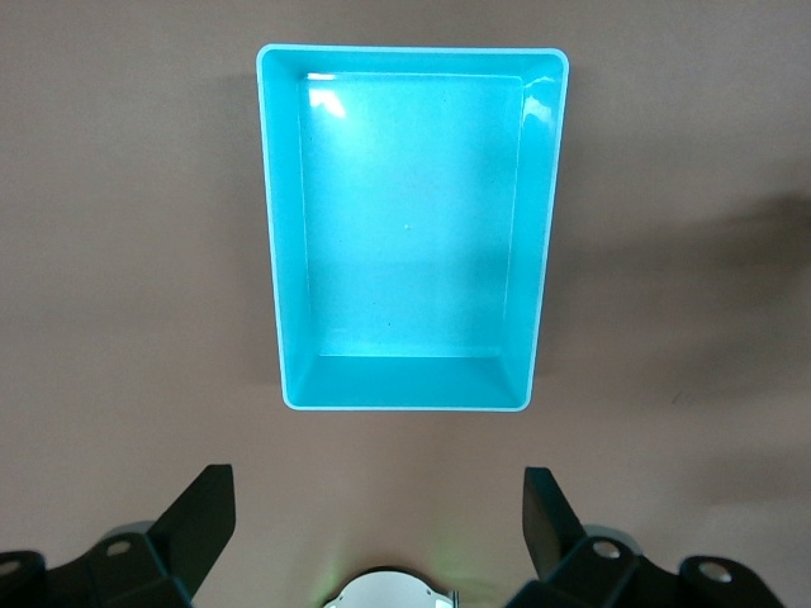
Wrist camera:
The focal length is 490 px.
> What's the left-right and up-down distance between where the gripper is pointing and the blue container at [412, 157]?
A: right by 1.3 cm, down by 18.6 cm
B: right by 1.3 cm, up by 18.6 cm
B
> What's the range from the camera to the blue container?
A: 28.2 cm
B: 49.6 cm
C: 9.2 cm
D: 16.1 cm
B
